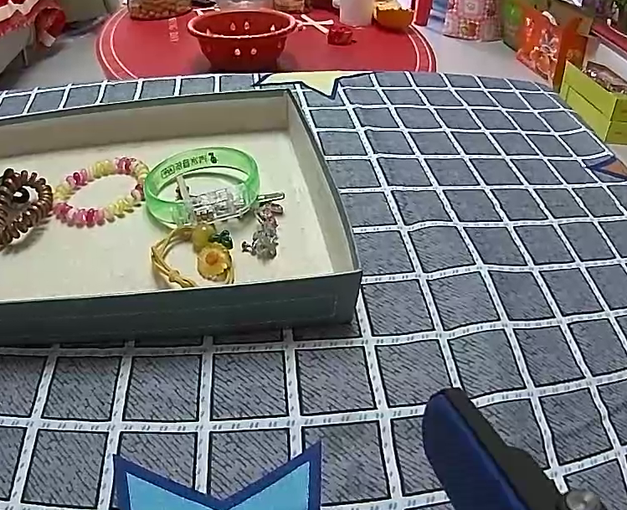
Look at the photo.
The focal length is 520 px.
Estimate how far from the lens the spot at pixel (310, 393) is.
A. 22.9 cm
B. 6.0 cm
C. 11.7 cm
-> A
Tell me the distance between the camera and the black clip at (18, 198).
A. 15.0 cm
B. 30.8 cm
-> B
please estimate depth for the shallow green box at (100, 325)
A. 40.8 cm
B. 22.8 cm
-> B
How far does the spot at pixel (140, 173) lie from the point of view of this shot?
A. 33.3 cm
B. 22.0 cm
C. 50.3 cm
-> A
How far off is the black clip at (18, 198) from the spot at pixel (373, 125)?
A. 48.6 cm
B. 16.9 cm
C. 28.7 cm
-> C
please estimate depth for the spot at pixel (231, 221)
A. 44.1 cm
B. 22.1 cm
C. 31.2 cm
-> C
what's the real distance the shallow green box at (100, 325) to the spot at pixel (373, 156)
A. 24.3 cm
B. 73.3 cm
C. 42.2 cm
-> A
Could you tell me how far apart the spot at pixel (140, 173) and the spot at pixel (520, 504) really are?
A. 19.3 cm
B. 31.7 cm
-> B
